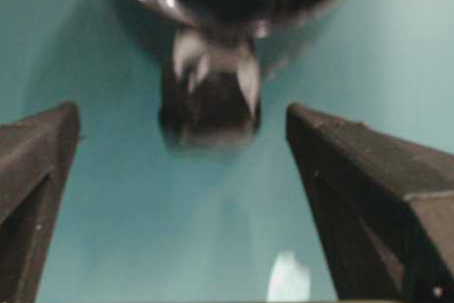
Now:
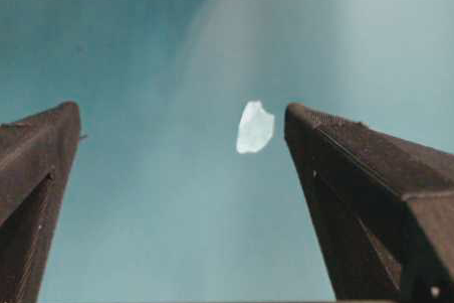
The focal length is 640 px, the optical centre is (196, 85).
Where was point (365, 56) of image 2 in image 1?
hidden
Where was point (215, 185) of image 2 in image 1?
out of view
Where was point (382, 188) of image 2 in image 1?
on the gripper
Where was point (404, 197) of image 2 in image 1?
on the gripper
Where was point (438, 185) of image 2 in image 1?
on the gripper
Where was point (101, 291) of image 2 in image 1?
out of view
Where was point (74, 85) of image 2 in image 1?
[73, 235]
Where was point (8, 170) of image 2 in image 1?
on the gripper
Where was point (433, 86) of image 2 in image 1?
out of view
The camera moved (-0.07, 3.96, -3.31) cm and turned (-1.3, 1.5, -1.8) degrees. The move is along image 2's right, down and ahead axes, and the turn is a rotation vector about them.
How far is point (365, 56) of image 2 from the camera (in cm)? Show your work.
In image 1: hidden, so can't triangulate
Depth by eye ≈ 23.0 cm
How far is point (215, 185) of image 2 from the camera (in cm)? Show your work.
In image 1: out of view, so can't triangulate
Depth by eye ≈ 22.0 cm
